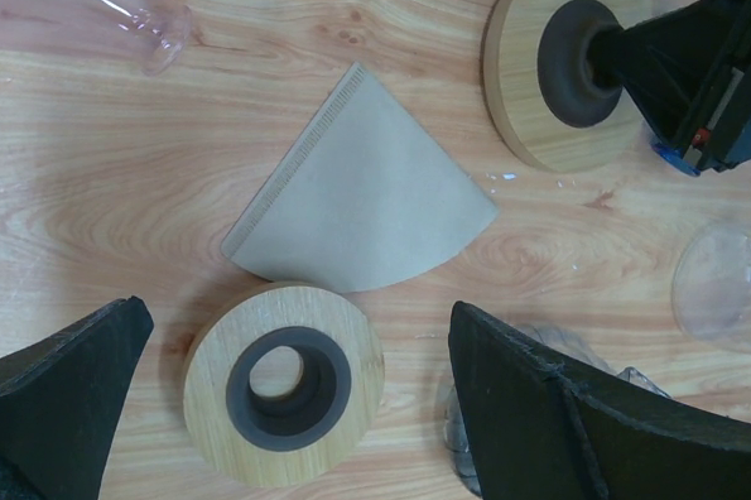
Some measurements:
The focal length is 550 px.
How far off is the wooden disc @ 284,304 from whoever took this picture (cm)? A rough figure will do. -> I'd say 25 cm.
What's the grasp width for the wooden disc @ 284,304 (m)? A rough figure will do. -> It's about 0.10 m across.
